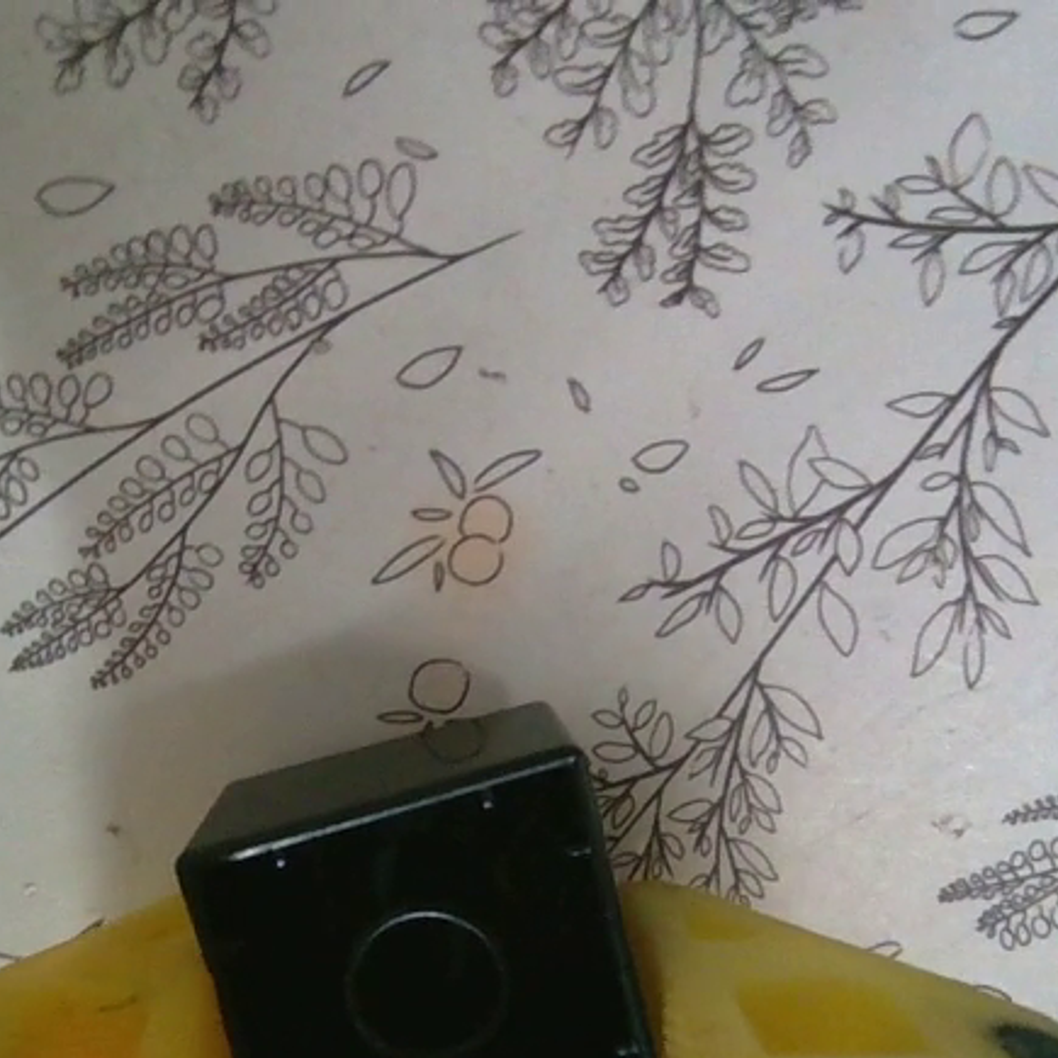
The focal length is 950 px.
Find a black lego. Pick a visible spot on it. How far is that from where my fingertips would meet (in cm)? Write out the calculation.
Where the fingertips would meet: at (454, 931), depth ≈ 9.4 cm
Black lego: at (424, 974), depth ≈ 7.1 cm
Forward = object depth - fingertip depth = 7.1 - 9.4 = -2.3 cm
Right of the fingertips ≈ -0.3 cm
Down from the fingertips ≈ -0.5 cm
Distance = √(forward² + right² + down²) = √((-2.3)² + (-0.3)² + (-0.5)²) = 2.4 cm
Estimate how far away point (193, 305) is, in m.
0.089
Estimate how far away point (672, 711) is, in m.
0.093
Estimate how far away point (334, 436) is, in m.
0.091
